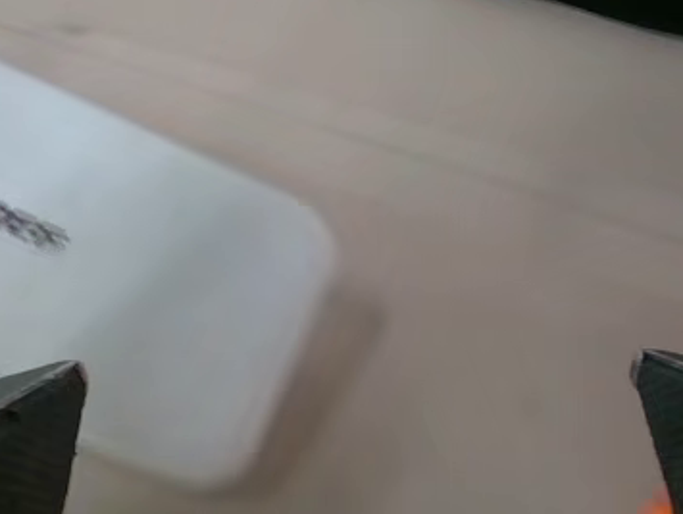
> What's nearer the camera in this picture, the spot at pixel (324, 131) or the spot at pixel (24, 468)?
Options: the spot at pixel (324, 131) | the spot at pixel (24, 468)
the spot at pixel (24, 468)
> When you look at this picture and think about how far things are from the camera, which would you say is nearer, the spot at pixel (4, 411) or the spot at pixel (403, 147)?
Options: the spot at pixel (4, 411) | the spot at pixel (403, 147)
the spot at pixel (4, 411)
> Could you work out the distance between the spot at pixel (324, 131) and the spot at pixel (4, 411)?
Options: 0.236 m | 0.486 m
0.236 m
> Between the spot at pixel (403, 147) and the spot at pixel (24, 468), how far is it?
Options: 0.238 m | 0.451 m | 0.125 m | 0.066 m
0.238 m
